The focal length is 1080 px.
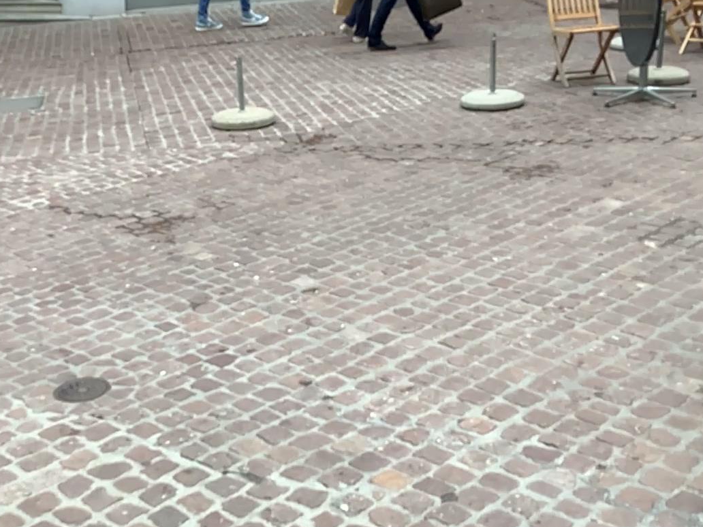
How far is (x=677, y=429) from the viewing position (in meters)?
3.20

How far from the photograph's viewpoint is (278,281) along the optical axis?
4506mm

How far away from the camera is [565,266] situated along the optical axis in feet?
15.0

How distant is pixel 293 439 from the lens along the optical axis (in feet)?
10.5

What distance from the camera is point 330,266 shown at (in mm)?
4663

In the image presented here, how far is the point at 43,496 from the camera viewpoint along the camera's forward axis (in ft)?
9.72

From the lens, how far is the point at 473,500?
286 cm

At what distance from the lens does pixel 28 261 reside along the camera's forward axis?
4910 mm

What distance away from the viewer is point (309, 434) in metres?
3.23

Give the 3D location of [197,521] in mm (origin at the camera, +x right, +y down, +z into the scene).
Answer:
(-399, 664, 2814)
